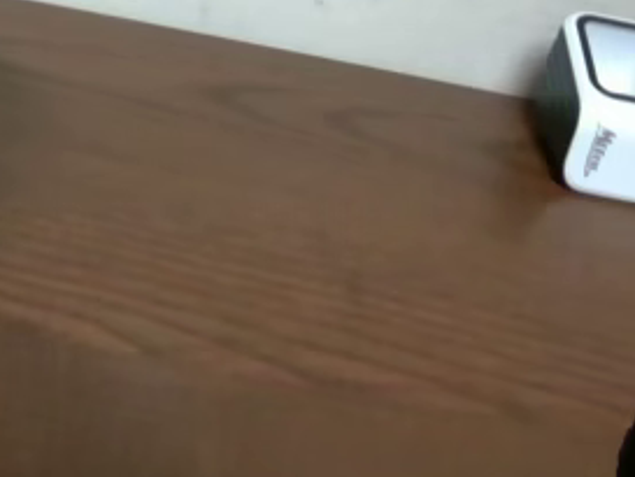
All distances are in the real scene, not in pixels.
Distance, the point at <310, 408> to the point at <296, 233>? -> around 11.7 centimeters
How far are the point at <468, 110> and the point at <175, 282> from each other? -> around 31.2 centimeters
How far is the point at <524, 371> away from the point at <366, 222>? -> around 11.8 centimeters
is the point at <310, 408> closer than 20 centimeters to the camera
Answer yes or no. -> no
what depth is the point at <296, 233> at -> around 40.9 centimeters
The point at <468, 110> is how far from the camera? -> around 58.2 centimeters
What's the camera depth reading for the point at <175, 282>? -> around 35.7 centimeters
how far away is the point at <108, 273> from the camera in this shot -> around 35.0 centimeters
